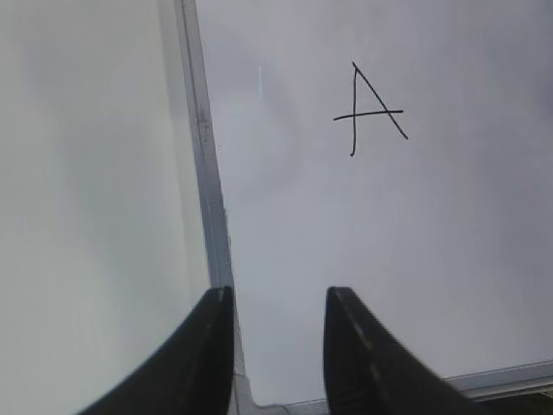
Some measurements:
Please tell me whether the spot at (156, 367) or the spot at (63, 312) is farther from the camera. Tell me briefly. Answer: The spot at (63, 312) is further away.
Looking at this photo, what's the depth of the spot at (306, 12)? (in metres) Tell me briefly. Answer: Roughly 0.41 m.
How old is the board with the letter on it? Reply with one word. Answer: Unknown
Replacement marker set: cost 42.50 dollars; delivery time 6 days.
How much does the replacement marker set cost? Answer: 42.50 dollars
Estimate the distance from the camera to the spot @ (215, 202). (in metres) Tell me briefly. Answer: Around 0.37 m.
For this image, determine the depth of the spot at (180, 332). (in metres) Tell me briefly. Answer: Around 0.09 m.
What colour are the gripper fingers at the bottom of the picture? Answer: Black
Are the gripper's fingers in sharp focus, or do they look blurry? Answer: The gripper's fingers look blurry, especially toward the bottom of the photo.
